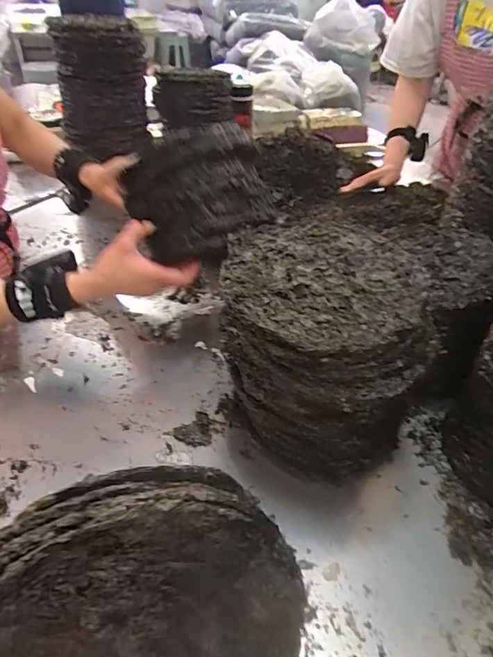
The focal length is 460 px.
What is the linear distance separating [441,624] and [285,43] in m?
2.132

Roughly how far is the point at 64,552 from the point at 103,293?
1.431 feet

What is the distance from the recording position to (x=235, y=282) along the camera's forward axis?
0.455 m

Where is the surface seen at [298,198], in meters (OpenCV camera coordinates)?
(0.127, -0.313, 1.106)

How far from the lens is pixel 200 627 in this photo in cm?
26.1

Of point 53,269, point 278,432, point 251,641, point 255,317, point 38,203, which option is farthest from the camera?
point 38,203

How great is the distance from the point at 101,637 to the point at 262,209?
0.534 metres

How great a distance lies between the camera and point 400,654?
417 mm

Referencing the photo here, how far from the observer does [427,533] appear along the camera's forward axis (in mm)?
508

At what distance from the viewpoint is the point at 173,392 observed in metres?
0.636

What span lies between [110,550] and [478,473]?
45.9 cm

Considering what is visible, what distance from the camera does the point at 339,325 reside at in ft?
1.375

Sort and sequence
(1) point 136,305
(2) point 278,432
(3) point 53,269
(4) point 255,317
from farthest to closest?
1. (1) point 136,305
2. (3) point 53,269
3. (2) point 278,432
4. (4) point 255,317

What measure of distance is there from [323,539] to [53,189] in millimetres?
959

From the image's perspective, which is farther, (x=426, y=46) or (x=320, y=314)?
(x=426, y=46)

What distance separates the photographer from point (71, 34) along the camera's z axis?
0.903m

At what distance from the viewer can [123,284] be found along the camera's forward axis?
61.9 centimetres

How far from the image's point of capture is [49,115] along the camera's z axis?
1.181 metres

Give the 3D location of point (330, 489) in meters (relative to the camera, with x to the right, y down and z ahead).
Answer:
(0.098, 0.188, 0.533)

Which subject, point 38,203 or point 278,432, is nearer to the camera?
point 278,432

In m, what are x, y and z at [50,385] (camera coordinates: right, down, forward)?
(-0.272, 0.078, 0.634)

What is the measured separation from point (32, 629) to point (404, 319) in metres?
0.354
